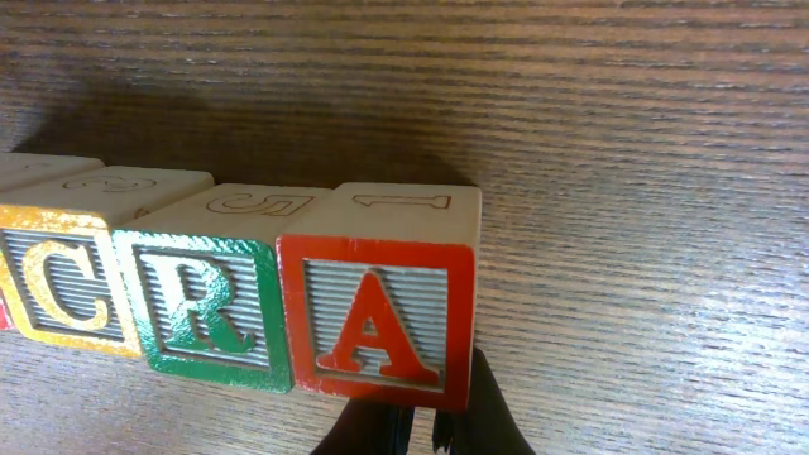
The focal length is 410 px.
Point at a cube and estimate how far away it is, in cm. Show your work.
Position in the image: (377, 253)
Edges: (282, 287), (475, 299)
Apparent size = √((475 − 282)² + (299 − 287)²) = 193 px
Physical size ≈ 3.0 cm
Distance from the camera = focal length × physical size / apparent size = 410 × 3.0 / 193 = 6.4 cm
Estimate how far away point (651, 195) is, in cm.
7.7
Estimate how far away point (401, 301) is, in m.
0.061
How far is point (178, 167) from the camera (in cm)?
9.7
